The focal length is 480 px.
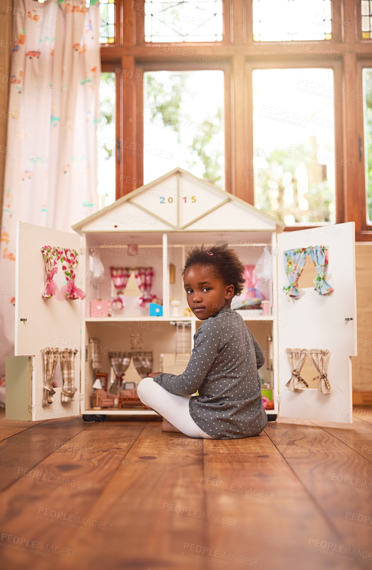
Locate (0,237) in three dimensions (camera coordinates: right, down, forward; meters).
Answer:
(-1.30, -0.33, 3.36)

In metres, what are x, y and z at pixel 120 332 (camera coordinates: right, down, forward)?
(-0.45, 0.32, 3.25)

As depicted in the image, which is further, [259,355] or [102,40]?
[102,40]

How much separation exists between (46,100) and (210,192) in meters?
1.60

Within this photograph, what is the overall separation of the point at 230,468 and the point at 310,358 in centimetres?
118

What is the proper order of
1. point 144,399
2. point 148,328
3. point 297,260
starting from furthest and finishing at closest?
point 148,328 > point 297,260 > point 144,399

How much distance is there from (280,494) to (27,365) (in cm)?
158

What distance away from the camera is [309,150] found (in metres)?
3.72

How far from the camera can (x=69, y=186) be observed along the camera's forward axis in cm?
344

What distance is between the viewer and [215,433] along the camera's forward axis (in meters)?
2.03

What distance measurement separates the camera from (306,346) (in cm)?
264

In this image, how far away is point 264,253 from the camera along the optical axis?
315 cm

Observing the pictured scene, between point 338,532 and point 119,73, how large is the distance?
11.7 ft

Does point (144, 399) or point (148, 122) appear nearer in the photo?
point (144, 399)

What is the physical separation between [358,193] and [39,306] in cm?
246

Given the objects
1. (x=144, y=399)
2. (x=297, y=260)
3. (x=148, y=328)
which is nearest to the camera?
(x=144, y=399)

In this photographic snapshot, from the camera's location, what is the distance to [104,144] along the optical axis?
3684mm

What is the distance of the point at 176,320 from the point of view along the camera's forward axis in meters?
2.74

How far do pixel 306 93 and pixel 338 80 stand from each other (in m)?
0.27

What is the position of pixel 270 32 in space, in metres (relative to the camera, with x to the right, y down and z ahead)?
(0.66, -1.98, 3.77)

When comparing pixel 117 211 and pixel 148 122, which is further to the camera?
pixel 148 122

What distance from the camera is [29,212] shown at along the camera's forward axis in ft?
11.3

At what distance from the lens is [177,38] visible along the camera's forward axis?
3.78 m
